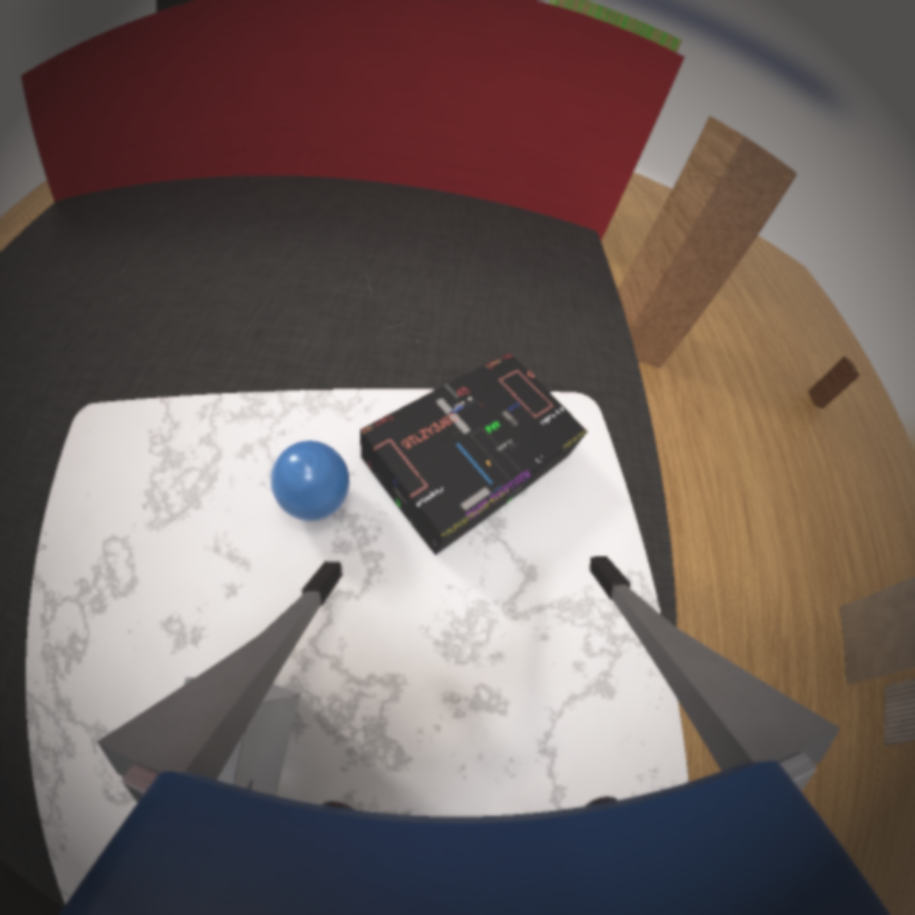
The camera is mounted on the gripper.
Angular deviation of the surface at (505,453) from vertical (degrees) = 90
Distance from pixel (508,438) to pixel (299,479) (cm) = 11.4
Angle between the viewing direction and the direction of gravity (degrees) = 32
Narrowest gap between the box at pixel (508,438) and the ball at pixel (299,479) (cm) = 1.4
